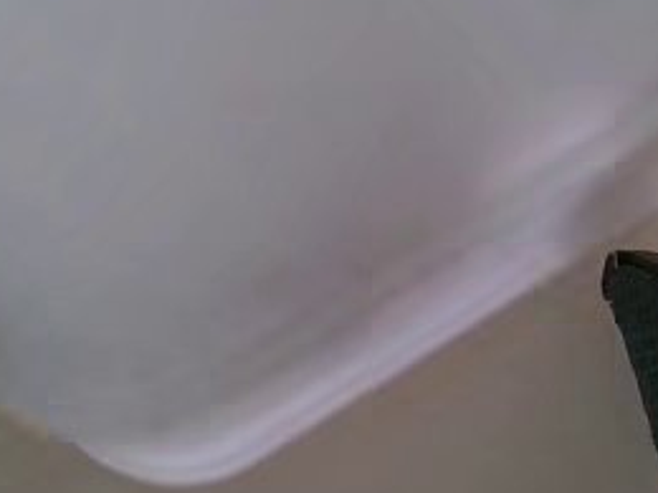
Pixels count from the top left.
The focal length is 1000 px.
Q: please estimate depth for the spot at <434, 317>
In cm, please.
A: Around 9.6 cm.
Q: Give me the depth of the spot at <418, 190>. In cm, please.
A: Around 9.0 cm.
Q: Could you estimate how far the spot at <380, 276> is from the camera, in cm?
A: Around 8.8 cm.
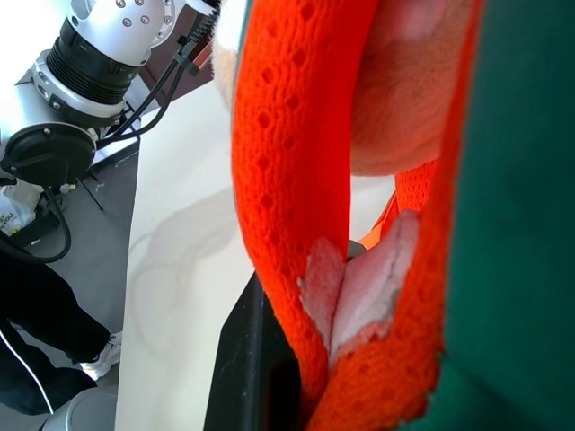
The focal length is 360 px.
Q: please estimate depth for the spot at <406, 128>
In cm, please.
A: Around 7.2 cm.
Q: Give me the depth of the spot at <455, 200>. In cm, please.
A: Around 4.8 cm.
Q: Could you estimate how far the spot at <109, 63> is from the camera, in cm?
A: Around 23.8 cm.
